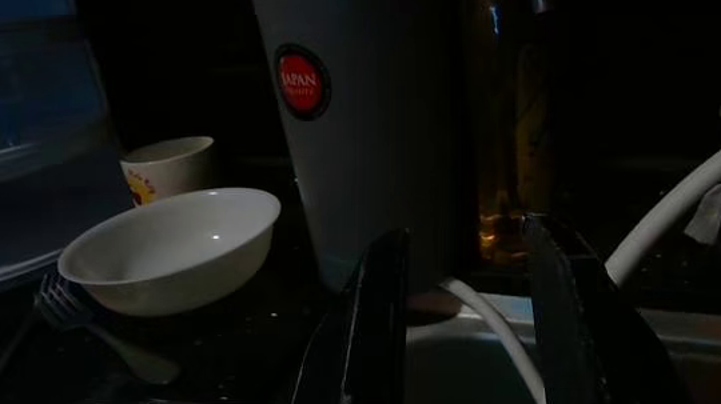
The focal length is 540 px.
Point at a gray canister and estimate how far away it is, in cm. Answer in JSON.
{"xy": [362, 50], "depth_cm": 31.8}
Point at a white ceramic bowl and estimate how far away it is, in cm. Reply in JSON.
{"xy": [168, 256], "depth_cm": 44.5}
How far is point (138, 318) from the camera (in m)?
0.38
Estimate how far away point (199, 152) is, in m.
0.50
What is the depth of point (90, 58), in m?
0.52
